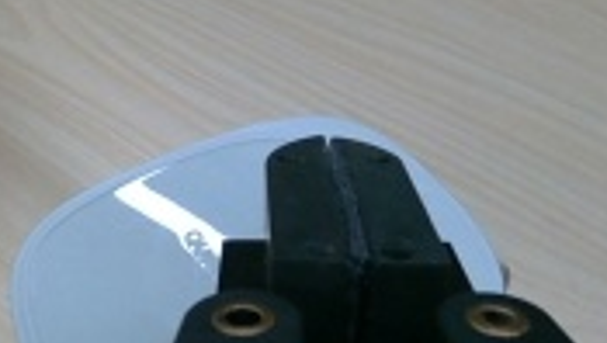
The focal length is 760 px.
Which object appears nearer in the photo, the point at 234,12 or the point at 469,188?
the point at 469,188

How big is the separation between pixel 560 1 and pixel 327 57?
0.13m

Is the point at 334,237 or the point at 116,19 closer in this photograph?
the point at 334,237

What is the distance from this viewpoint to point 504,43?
0.38 m

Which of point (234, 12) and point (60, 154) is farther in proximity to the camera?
point (234, 12)

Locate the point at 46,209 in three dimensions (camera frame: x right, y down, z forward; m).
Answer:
(-0.102, 0.015, 0.295)

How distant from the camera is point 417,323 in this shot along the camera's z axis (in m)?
0.08

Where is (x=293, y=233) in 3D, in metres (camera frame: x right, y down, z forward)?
(-0.001, 0.007, 0.086)

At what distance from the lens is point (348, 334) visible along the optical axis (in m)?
0.08

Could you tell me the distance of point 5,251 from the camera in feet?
0.92

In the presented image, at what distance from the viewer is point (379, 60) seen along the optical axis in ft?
1.19

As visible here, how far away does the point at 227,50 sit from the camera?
36.6 cm

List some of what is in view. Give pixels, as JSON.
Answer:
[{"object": "glossy lid", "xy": [119, 275]}]

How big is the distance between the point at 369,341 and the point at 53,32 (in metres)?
0.33

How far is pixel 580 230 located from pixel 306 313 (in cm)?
24.2

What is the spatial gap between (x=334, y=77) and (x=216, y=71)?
0.183ft

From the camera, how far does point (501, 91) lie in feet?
1.15

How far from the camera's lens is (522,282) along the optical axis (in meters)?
0.28
